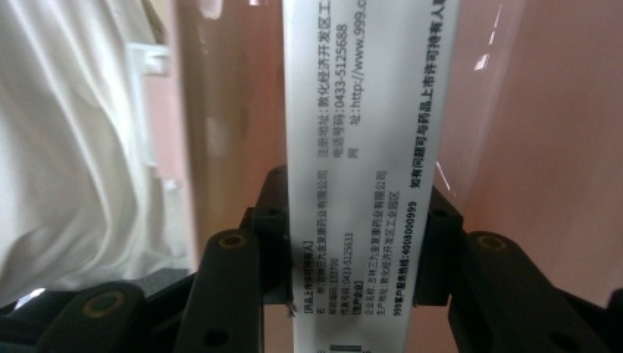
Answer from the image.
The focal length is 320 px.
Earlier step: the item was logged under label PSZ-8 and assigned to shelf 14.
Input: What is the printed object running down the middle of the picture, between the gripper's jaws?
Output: box
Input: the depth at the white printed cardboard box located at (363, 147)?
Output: around 6.6 cm
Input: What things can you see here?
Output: A printed carton, black gripper jaws, a shiny pink surface and some crumpled pale fabric are in view.
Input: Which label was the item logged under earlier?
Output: PSZ-8
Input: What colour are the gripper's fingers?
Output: black
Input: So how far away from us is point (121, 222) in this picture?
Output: around 28.1 cm
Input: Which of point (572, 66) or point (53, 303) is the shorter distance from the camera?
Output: point (572, 66)
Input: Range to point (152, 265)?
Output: around 34.4 cm
